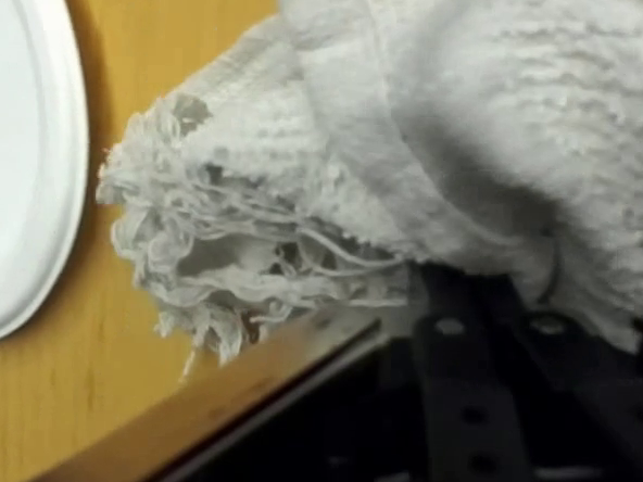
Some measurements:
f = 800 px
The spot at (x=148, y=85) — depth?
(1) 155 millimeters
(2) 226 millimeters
(2)
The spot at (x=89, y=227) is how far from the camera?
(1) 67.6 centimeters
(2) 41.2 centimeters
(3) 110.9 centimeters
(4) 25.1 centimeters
(4)
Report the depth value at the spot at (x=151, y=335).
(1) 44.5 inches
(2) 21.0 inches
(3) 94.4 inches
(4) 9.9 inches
(4)
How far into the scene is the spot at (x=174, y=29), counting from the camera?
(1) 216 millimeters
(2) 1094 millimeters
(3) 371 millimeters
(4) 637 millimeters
(1)
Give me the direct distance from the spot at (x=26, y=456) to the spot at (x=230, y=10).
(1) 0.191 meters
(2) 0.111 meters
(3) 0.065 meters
(1)
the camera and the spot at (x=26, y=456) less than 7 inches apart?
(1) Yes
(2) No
(2)
